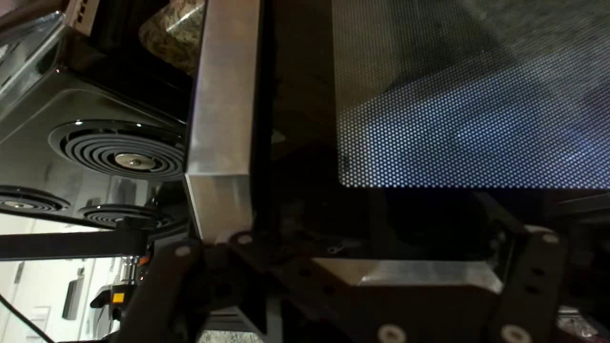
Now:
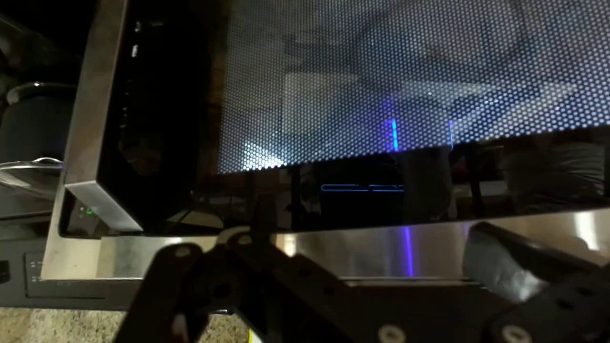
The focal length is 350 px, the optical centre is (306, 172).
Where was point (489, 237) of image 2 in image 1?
on the gripper
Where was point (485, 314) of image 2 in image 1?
on the gripper
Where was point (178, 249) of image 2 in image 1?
on the gripper
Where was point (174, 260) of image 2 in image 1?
on the gripper
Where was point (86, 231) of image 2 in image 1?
hidden
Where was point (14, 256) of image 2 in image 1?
hidden
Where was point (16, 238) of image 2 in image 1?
hidden
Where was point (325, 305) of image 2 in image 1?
on the gripper
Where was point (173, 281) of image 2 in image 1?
on the gripper
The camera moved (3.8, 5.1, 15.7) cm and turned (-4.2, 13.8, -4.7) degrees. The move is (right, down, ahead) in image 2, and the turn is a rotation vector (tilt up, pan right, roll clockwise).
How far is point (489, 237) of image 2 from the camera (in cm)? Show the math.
Same point in image 1: it moves with the camera, so can't triangulate
Depth by eye ≈ 13.4 cm
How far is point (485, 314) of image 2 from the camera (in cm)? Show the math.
Same point in image 1: it moves with the camera, so can't triangulate
Depth by eye ≈ 8.5 cm
